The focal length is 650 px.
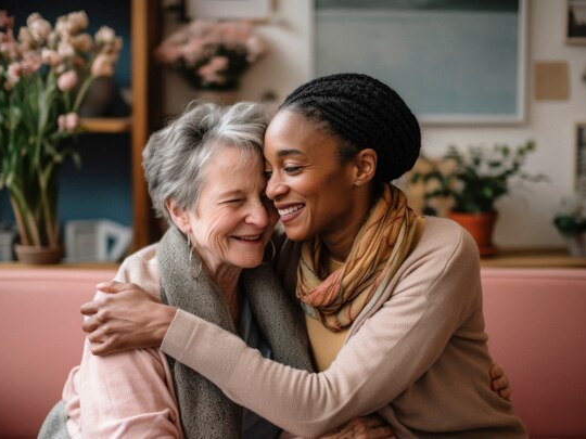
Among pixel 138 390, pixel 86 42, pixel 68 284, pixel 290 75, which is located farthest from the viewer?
pixel 290 75

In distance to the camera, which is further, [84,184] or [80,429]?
[84,184]

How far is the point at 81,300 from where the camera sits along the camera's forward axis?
6.11 ft

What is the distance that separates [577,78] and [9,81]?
231cm

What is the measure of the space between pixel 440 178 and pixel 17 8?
1.97 meters

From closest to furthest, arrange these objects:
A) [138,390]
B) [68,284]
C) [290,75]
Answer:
[138,390] → [68,284] → [290,75]

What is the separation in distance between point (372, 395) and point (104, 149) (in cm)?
203

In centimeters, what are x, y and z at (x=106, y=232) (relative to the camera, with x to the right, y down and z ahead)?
(-83, 6, 289)

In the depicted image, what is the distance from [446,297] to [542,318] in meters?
0.72

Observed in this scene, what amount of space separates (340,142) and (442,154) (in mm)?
1633

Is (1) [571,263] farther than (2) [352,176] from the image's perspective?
Yes

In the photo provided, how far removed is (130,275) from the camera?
4.82 ft

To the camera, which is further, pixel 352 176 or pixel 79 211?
pixel 79 211

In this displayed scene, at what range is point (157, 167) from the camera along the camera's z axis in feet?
4.98

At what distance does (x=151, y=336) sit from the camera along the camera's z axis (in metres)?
1.27

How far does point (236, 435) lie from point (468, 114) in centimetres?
196

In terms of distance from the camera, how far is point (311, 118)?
1329 millimetres

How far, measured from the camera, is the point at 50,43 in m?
2.29

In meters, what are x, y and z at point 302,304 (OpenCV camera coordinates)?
(0.02, 0.20, 1.54)

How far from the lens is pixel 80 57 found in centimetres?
241

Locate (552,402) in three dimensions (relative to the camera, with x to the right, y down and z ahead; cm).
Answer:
(75, 53, 189)

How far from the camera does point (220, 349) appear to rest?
1.27 metres

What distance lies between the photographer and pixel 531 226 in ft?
9.55
